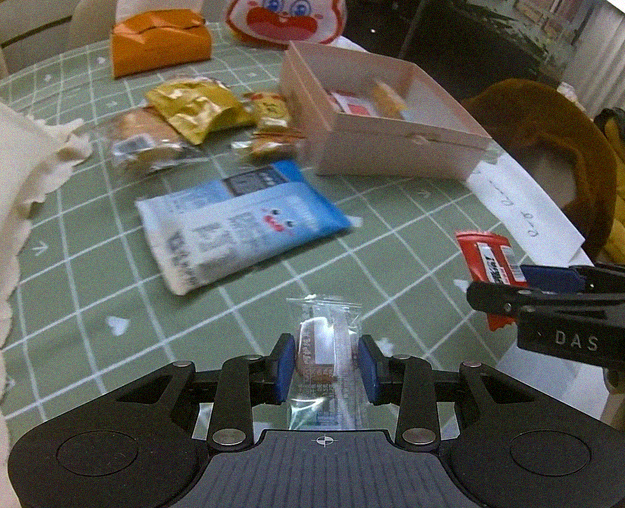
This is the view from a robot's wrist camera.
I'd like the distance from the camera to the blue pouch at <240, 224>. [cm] 22.0 cm.
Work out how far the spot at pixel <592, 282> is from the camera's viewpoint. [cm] 15.5 cm.
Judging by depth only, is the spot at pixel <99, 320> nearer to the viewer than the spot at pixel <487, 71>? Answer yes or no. Yes.
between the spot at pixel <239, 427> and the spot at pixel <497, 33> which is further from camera The spot at pixel <497, 33>.
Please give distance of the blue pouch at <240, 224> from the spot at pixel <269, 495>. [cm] 19.2 cm.
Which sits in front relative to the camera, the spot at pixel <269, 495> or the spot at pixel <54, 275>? The spot at pixel <269, 495>.
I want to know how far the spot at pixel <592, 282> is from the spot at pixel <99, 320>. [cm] 32.7 cm.
